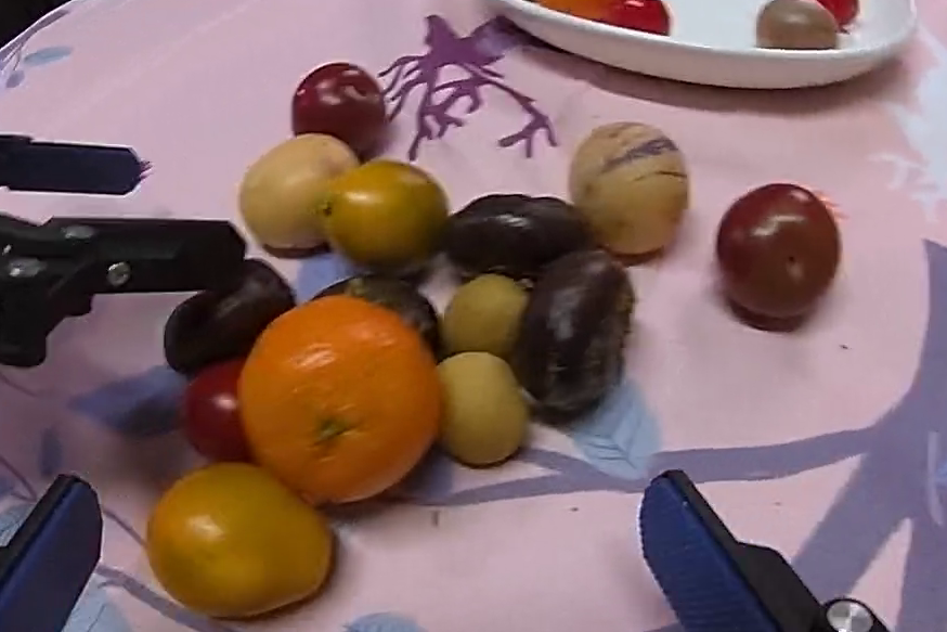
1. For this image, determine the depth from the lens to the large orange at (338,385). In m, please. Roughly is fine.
0.14 m.
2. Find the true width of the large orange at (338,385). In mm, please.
44 mm.
